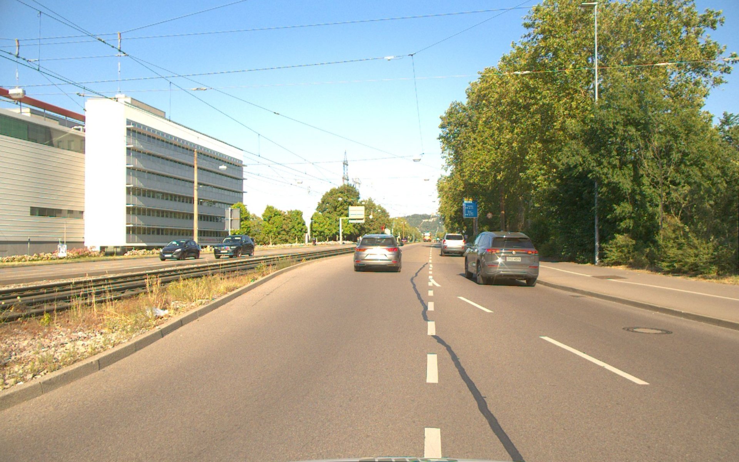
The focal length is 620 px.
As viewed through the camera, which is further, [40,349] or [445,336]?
[445,336]

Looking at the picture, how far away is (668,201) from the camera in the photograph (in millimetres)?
22439

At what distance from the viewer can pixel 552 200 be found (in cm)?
3528

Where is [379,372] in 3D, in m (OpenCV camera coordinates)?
(0.04, 1.52, 6.87)

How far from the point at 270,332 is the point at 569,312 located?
6.44 meters

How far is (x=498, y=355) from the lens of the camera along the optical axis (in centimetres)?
794

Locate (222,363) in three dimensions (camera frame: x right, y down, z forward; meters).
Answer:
(-1.77, 1.50, 7.20)

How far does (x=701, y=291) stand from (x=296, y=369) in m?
12.2

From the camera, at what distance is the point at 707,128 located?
30.7m

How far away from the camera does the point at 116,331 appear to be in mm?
9288

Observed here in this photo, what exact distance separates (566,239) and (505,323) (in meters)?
24.3

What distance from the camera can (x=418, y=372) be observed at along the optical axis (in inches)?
269

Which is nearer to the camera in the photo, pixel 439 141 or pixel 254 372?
pixel 254 372

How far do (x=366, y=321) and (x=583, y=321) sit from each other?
13.0 ft

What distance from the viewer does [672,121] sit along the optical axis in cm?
2659

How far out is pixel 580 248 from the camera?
32459mm

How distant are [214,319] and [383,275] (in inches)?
470

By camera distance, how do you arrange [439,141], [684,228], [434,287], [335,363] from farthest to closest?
[439,141] → [684,228] → [434,287] → [335,363]

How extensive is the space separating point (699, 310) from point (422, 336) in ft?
21.4

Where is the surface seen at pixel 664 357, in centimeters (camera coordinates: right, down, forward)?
(370, 159, 796)

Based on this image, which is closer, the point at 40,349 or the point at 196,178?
the point at 40,349

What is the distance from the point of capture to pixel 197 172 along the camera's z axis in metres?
73.5

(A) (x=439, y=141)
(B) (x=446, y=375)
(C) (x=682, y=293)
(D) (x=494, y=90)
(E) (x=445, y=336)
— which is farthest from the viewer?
(A) (x=439, y=141)
